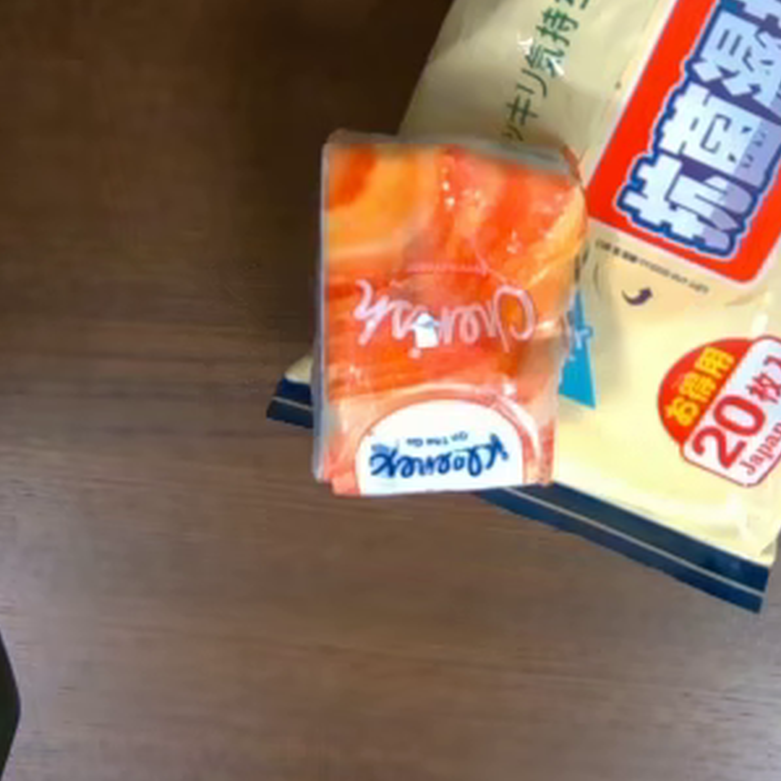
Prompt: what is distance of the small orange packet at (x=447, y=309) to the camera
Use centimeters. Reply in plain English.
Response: Roughly 17.1 centimetres.

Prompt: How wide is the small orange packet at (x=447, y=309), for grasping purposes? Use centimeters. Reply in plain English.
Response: 5.2 centimetres

